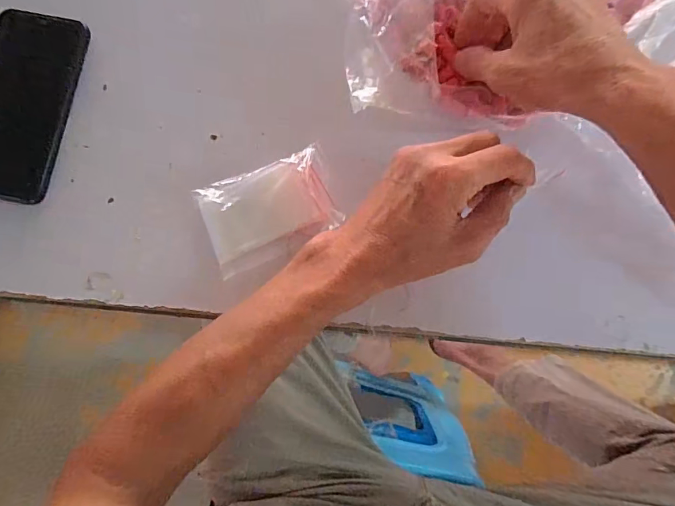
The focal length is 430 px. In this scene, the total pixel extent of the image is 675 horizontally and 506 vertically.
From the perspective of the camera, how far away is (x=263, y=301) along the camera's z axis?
298 millimetres

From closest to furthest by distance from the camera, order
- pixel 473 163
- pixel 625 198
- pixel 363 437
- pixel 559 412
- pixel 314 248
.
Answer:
pixel 473 163, pixel 314 248, pixel 625 198, pixel 363 437, pixel 559 412

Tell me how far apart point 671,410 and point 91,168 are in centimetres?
131.8

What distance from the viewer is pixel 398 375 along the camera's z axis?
1031mm

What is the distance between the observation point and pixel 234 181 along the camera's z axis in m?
0.330

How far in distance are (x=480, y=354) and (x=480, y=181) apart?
2.070 ft

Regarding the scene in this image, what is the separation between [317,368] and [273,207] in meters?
0.241

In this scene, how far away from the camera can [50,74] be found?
0.338 m

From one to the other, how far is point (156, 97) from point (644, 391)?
1278 millimetres

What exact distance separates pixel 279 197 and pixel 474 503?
394mm

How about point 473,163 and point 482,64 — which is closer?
point 473,163

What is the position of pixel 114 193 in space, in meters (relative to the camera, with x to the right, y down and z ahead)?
(-0.184, -0.049, 0.341)

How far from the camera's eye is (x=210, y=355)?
28.1 cm

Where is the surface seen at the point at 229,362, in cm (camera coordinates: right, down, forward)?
(-7.1, 7.1, 27.8)

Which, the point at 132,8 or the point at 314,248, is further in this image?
the point at 132,8

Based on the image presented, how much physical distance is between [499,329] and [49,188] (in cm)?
39.0

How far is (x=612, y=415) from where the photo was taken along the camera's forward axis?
0.639 metres

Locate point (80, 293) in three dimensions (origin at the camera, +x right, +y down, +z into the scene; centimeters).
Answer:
(-20.8, 3.2, 33.5)

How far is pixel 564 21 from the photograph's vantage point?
25.7 cm

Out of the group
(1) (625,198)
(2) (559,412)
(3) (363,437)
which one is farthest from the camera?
(2) (559,412)

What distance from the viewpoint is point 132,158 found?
342 millimetres

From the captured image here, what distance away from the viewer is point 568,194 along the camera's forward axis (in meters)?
0.348
